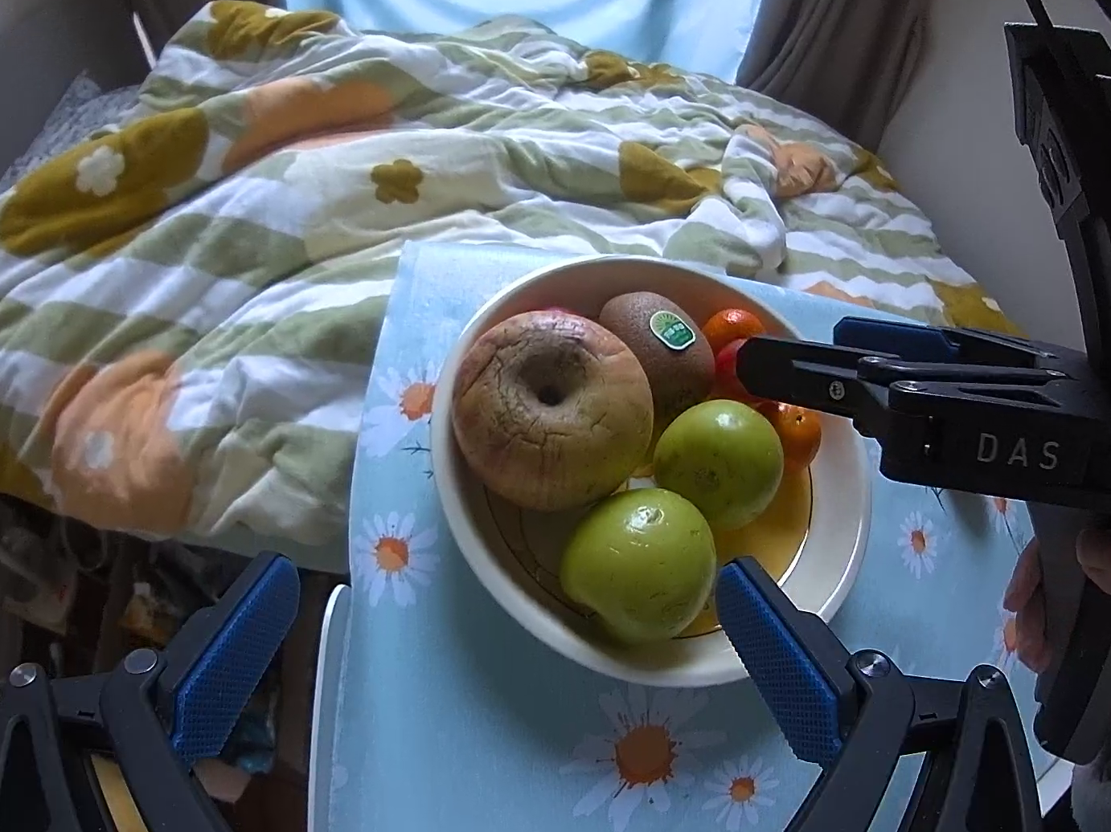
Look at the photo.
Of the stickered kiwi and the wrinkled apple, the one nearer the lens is the wrinkled apple.
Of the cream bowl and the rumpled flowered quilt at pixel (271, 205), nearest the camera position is the cream bowl.
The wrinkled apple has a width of 67 mm.
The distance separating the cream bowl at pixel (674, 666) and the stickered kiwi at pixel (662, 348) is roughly 125 mm.
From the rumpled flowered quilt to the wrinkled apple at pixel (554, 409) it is 507 mm.
